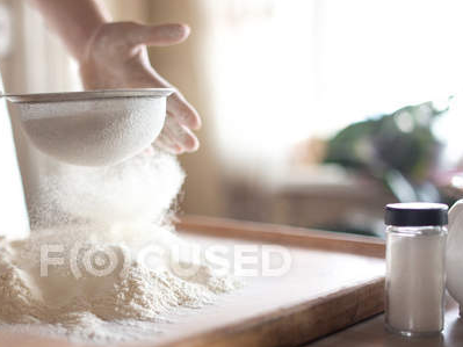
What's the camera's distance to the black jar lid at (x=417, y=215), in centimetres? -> roughly 74.2cm
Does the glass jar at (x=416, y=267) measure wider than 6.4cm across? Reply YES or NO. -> NO
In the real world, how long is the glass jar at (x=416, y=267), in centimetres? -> roughly 9.9cm
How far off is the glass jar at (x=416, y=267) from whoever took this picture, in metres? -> roughly 0.755m
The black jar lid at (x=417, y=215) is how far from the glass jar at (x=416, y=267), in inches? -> roughly 1.7in
